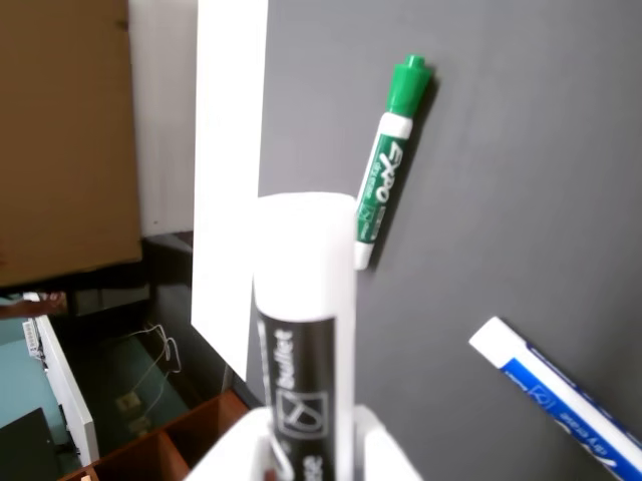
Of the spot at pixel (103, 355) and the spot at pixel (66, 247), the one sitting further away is the spot at pixel (103, 355).
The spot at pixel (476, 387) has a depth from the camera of 19.1 cm.
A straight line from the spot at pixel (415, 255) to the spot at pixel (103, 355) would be 284.5 cm long.
